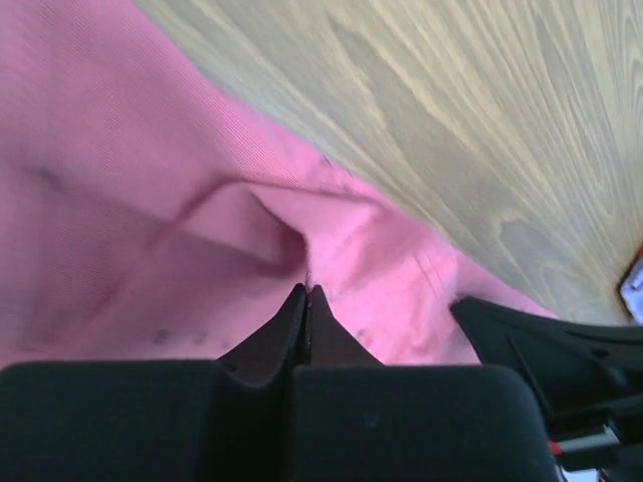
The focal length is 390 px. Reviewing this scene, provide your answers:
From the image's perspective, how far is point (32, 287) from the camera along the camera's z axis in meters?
0.111

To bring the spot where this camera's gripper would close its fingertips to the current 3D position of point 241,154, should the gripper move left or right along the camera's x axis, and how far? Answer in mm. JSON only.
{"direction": "left", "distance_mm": 23}

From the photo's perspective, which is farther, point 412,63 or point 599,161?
point 599,161

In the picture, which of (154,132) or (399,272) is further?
(399,272)

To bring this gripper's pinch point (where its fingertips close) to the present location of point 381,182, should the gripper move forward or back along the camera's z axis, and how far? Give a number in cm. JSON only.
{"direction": "forward", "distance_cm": 4.2}

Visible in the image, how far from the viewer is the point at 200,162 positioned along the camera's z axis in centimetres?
13.0

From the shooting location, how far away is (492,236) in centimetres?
27.6

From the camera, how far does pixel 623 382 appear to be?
0.199 meters

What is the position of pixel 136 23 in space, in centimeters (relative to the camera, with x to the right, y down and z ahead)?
(-5.1, -6.1, 10.6)

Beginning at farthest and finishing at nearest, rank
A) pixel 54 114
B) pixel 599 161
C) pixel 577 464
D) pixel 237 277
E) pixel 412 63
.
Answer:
pixel 599 161
pixel 577 464
pixel 412 63
pixel 237 277
pixel 54 114

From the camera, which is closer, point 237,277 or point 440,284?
point 237,277

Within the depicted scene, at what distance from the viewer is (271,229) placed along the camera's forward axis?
15.5 cm

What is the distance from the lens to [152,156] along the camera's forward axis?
4.71 inches

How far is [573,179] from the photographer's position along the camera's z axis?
31.9 centimetres

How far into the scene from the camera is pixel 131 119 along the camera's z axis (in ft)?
0.370

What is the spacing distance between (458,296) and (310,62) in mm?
184

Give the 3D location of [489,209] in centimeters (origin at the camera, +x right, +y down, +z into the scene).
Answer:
(10.9, -2.5, 25.9)

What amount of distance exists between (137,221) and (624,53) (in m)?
0.359

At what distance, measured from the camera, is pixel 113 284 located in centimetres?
12.5

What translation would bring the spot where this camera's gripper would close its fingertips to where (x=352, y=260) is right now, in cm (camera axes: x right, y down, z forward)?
(1.9, -0.9, 4.3)

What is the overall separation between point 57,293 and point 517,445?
12.7cm

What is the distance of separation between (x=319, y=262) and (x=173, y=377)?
14.3 centimetres

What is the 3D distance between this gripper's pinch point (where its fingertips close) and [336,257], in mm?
37

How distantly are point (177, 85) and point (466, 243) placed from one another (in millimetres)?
203

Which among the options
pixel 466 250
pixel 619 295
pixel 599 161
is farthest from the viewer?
pixel 619 295

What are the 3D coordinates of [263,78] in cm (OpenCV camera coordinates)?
(-2.1, -5.9, 13.8)

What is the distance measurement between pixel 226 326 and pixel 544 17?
0.238 metres
